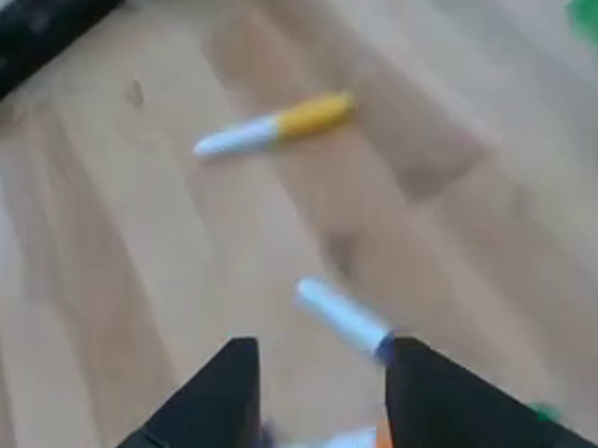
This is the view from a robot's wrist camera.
[request] Is the surface at (191, 25) in front of the surface at (319, 272), as seen from the camera? (yes/no)
[reply] no
[request] How far away does the surface at (413, 328) sit from the point where this was shot? Answer in millimeters. Number only.
[reply] 287
[request] Determine the distance from the surface at (191, 25) to the surface at (319, 272). Answer in millimeters. Number only.
[reply] 213
[request] How far away does the surface at (316, 137) sit from the point where this was shot? Answer in millimeters. Number only.
[reply] 359
[request] Is the surface at (522, 287) nearer to the camera than the surface at (209, 182), or the other way round?
[reply] surface at (522, 287)
[request] Quick one: depth of the surface at (536, 1)? Answer in millimeters. Number only.
[reply] 341
